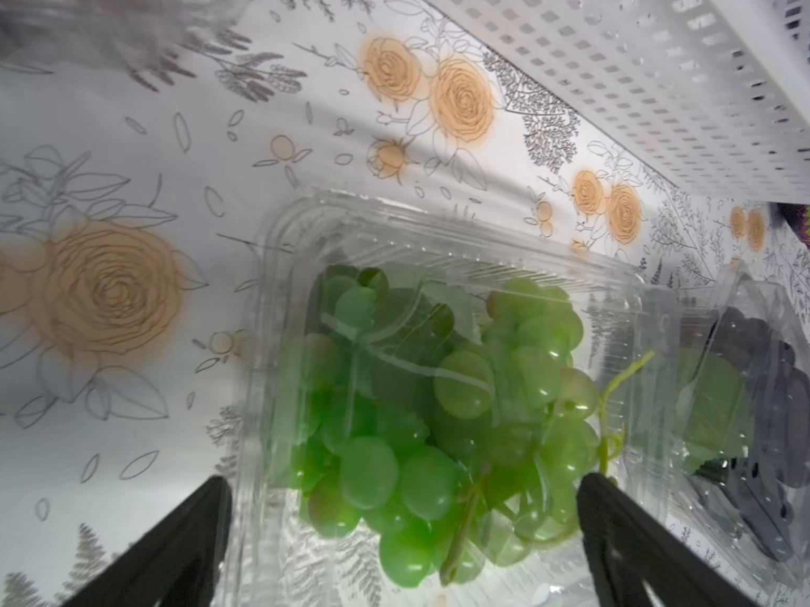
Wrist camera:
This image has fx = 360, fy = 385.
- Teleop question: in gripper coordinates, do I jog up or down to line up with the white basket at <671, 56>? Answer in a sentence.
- Move the gripper up.
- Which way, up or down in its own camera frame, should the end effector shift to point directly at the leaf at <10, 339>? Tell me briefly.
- Up, as the camera sees it.
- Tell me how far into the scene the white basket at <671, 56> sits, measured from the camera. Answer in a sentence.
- That's 5.6 inches.
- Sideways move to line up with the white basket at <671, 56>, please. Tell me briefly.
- Close to 4.3 inches right.
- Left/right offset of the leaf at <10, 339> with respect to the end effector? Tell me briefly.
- From here, 4.7 inches left.
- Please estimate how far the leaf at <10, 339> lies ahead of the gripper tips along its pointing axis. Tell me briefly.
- Approx. 1.1 inches.
